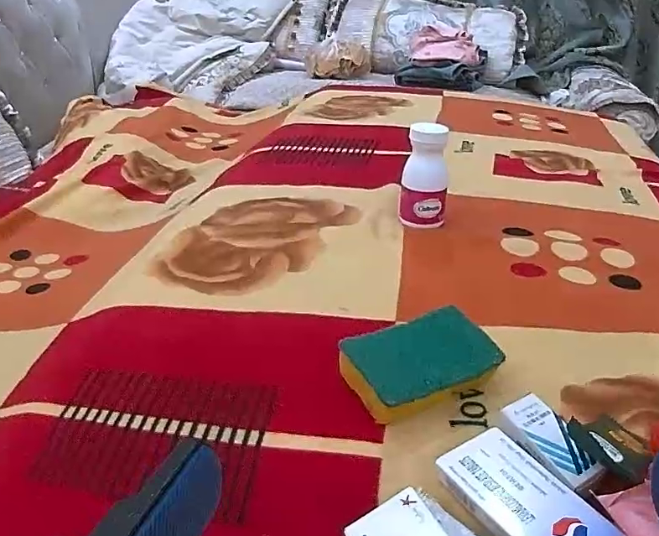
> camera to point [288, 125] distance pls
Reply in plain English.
Looking through the camera, point [288, 125] is about 85.1 centimetres away.
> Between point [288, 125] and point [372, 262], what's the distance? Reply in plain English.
Between point [288, 125] and point [372, 262], the distance is 45.4 centimetres.
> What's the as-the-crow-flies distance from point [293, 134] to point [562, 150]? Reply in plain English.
Taking depth into account, point [293, 134] and point [562, 150] are 43.2 centimetres apart.
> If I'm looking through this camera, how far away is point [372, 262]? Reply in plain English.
Measured from the camera, point [372, 262] is 47.9 centimetres away.
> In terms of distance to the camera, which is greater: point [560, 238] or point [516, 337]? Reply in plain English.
Of point [560, 238] and point [516, 337], the more remote from the camera is point [560, 238].
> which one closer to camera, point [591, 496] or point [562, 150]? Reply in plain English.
Between point [591, 496] and point [562, 150], the one more in the foreground is point [591, 496].
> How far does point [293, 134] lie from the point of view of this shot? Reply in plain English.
Seen from the camera, point [293, 134] lies at a depth of 80.5 centimetres.
